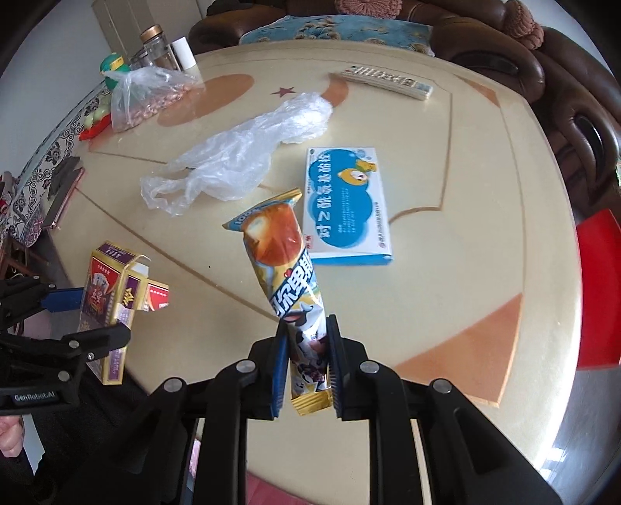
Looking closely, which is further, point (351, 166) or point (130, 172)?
point (130, 172)

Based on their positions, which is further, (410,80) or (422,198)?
(410,80)

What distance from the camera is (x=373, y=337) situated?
0.498ft

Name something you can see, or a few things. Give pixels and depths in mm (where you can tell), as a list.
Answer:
- phone (62, 194)
- long ice-cream wrapper (283, 264): 97 mm
- round beige table (485, 233): 170 mm
- remote control (388, 82): 262 mm
- crumpled clear plastic bag (241, 155)

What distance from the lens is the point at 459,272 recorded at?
0.528ft

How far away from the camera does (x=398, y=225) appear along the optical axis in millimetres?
183

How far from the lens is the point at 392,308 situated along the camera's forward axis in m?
0.16

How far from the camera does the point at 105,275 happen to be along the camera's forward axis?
0.12m

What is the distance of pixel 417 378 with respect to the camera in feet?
0.45

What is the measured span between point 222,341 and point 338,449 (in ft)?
0.37

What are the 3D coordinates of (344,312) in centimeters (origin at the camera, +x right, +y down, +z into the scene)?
(2.5, 3.5, 16.1)

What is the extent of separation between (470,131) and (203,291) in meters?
0.36

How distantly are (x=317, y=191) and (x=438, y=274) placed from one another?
113mm

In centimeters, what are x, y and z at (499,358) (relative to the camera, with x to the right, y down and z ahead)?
(14.9, 7.5, 12.8)

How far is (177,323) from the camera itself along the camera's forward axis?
17.2 centimetres

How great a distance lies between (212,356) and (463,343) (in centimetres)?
18.6

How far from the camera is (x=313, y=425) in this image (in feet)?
0.43

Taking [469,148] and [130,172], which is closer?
[469,148]
